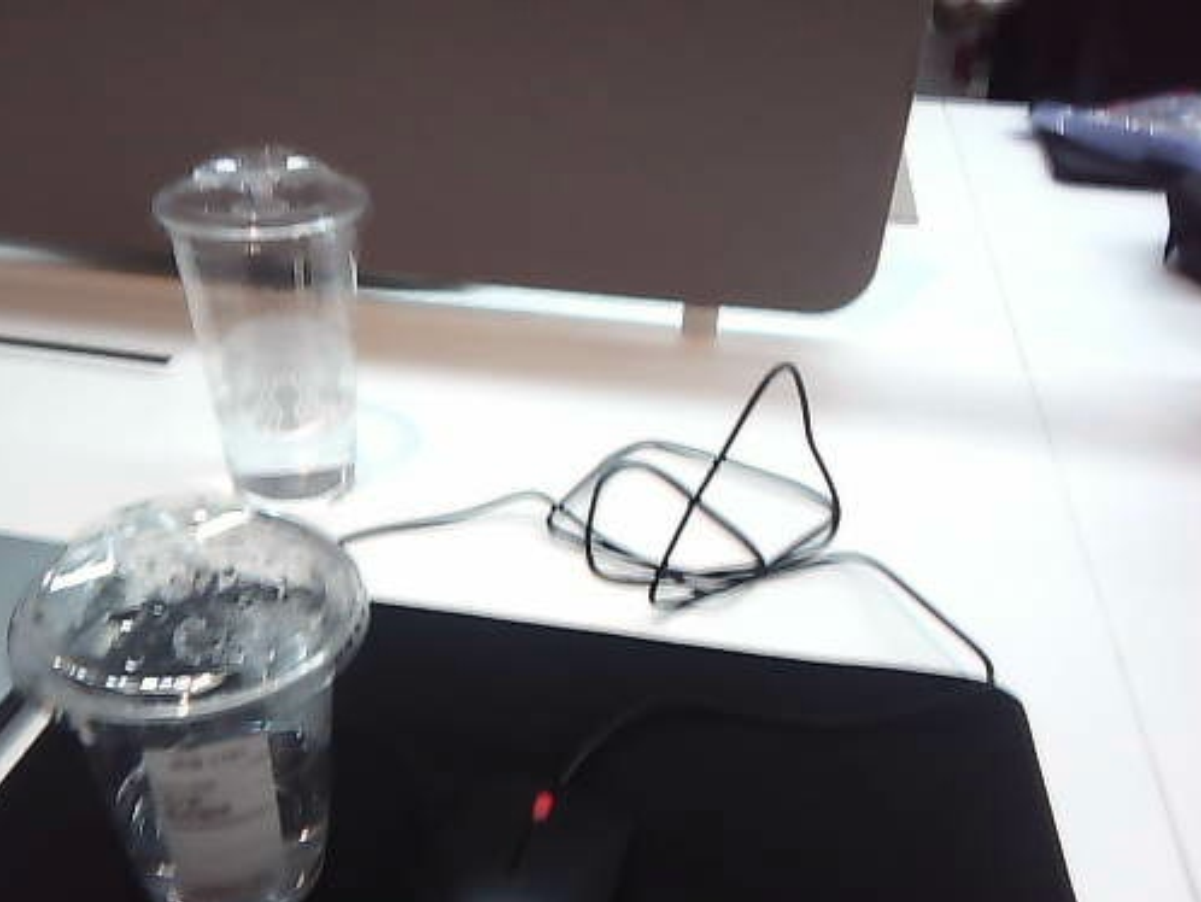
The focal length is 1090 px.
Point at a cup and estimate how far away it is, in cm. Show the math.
Pixel: (264, 218)
Edges: (245, 151), (343, 491)
Span in the image = √((343 − 245)² + (491 − 151)²) = 354 px
Actual span ≈ 16.6 cm
Distance from the camera = focal length × actual span / span in the image = 1090 × 16.6 / 354 = 51.1 cm
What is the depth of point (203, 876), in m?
0.321
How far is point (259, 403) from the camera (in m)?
0.511
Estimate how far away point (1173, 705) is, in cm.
42.9
